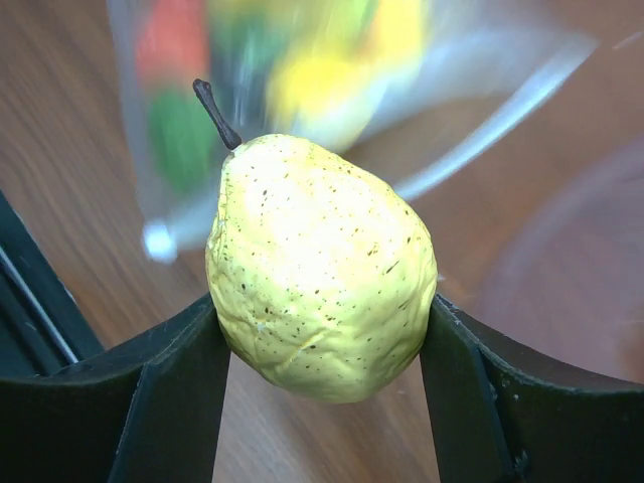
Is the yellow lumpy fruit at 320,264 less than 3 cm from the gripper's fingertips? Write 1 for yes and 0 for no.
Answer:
0
